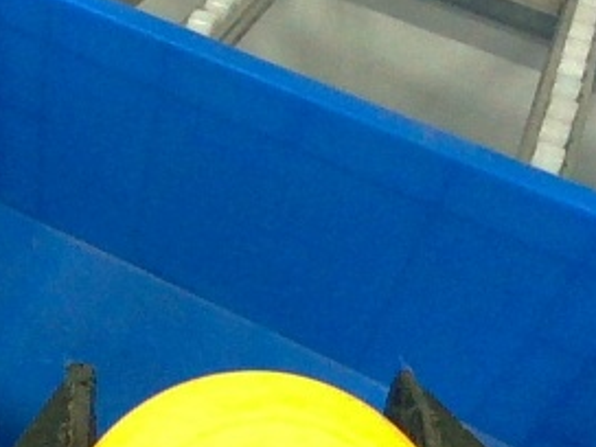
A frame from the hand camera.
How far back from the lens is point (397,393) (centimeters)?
Somewhere near 9.5cm.
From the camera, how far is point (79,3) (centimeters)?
Depth: 39.7cm.
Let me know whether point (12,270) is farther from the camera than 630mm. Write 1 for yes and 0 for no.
0
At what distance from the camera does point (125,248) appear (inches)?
It's 19.2in away.
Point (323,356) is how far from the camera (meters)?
Somewhere near 0.482m.
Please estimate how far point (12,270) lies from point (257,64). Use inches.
My estimate is 7.5in.
